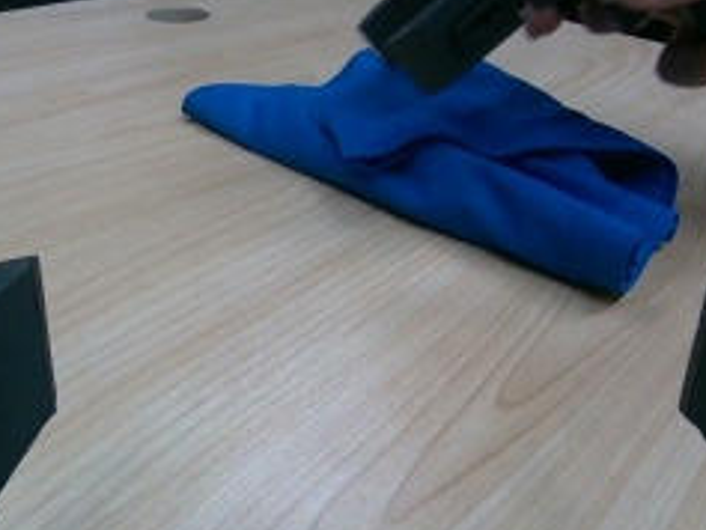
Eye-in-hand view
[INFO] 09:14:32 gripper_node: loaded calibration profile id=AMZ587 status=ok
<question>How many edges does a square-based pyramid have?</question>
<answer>A square-based pyramid has 8 edges.</answer>
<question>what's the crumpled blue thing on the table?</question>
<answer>A folded cloth</answer>
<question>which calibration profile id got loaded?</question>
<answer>The loaded calibration profile id is AMZ587.</answer>
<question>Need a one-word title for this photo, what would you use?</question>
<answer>Cloth</answer>
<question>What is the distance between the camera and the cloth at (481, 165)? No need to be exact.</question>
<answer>25 centimetres</answer>
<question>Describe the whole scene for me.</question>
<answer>A blue cloth lies loosely folded on a light wood-grain tabletop. A hand at the top right is holding a dark, blocky object over it, and there's a round grey disc set in the table at the far left. Dark gripper jaws show at the left and right edges.</answer>
